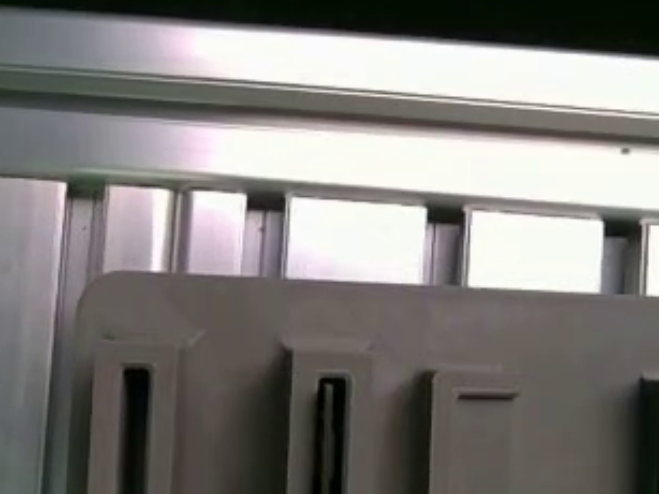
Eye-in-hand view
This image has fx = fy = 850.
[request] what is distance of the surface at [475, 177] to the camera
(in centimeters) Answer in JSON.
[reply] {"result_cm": 19.3}
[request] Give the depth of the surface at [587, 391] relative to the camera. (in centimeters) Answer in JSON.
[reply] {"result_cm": 18.3}
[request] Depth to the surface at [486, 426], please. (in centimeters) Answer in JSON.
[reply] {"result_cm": 17.2}
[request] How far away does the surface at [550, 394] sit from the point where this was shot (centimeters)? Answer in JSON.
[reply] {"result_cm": 18.2}
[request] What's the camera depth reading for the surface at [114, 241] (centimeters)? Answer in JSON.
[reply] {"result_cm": 18.2}
